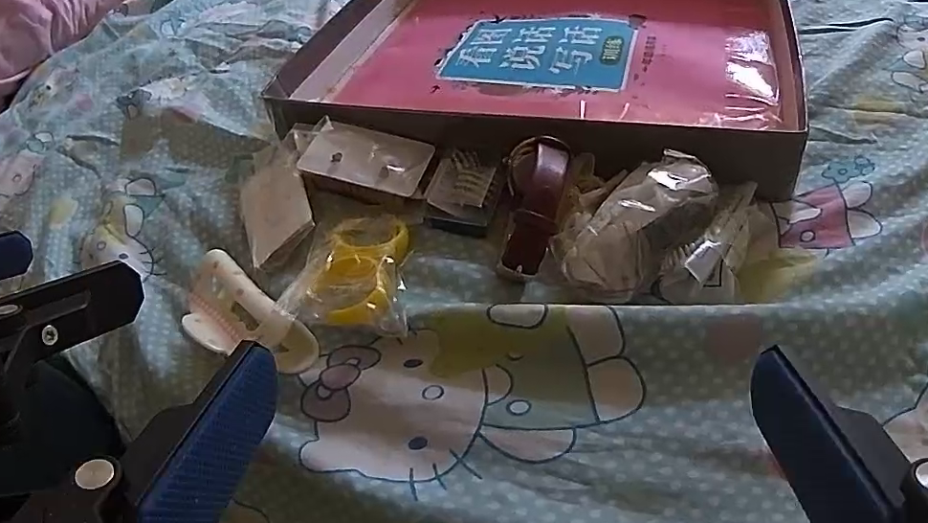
(1) Not the length, the width: how wide is the plastic-wrapped packet at (660, 208), in mm?
Solution: Around 34 millimetres
(2) Please give distance of the pink quilt at (33, 0) from the plastic-wrapped packet at (660, 208). Use mm.
Solution: Around 710 millimetres
(3) Which is closer to where the photo was taken from, the plastic-wrapped packet at (660, 208) or the pink quilt at (33, 0)?
Solution: The plastic-wrapped packet
